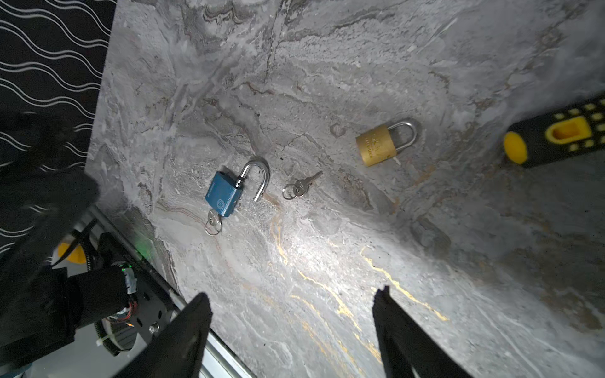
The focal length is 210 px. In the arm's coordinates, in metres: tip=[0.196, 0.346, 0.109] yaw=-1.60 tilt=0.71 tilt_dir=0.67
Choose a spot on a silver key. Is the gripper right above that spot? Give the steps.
Silver key: pixel (301, 185)
Going straight down, the gripper lands at: (345, 253)
Offset right in the image ≈ -0.040 m
Offset up in the image ≈ 0.055 m
Image right, in the arm's axes = (cos(yaw), sin(yaw)) = (cos(-1.60), sin(-1.60)) = (-0.029, -1.000)
Image up, in the arm's axes = (-sin(yaw), cos(yaw)) = (1.000, -0.029)
Move = offset right × image right + offset up × image up = -0.040 × (-0.029, -1.000) + 0.055 × (1.000, -0.029) = (0.056, 0.038) m
Goal = tip + move = (0.196, 0.346) + (0.056, 0.038) = (0.252, 0.384) m
Distance to move = √(0.056² + 0.038²) = 0.068 m
Lined up (within 0.02 m)? 0.068 ≥ 0.02, so no
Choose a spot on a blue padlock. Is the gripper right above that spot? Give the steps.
Blue padlock: pixel (223, 193)
Going straight down, the gripper lands at: (345, 253)
Offset right in the image ≈ -0.126 m
Offset up in the image ≈ 0.049 m
Image right, in the arm's axes = (cos(yaw), sin(yaw)) = (cos(-1.60), sin(-1.60)) = (-0.029, -1.000)
Image up, in the arm's axes = (-sin(yaw), cos(yaw)) = (1.000, -0.029)
Move = offset right × image right + offset up × image up = -0.126 × (-0.029, -1.000) + 0.049 × (1.000, -0.029) = (0.053, 0.125) m
Goal = tip + move = (0.196, 0.346) + (0.053, 0.125) = (0.249, 0.471) m
Distance to move = √(0.053² + 0.125²) = 0.136 m
Lined up (within 0.02 m)? 0.136 ≥ 0.02, so no
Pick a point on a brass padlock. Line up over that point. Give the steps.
Brass padlock: pixel (377, 147)
Going straight down, the gripper lands at: (345, 253)
Offset right in the image ≈ 0.029 m
Offset up in the image ≈ 0.081 m
Image right, in the arm's axes = (cos(yaw), sin(yaw)) = (cos(-1.60), sin(-1.60)) = (-0.029, -1.000)
Image up, in the arm's axes = (-sin(yaw), cos(yaw)) = (1.000, -0.029)
Move = offset right × image right + offset up × image up = 0.029 × (-0.029, -1.000) + 0.081 × (1.000, -0.029) = (0.080, -0.031) m
Goal = tip + move = (0.196, 0.346) + (0.080, -0.031) = (0.276, 0.315) m
Distance to move = √(0.080² + (-0.031)²) = 0.086 m
Already lined up (within 0.02 m)? 0.086 ≥ 0.02, so no
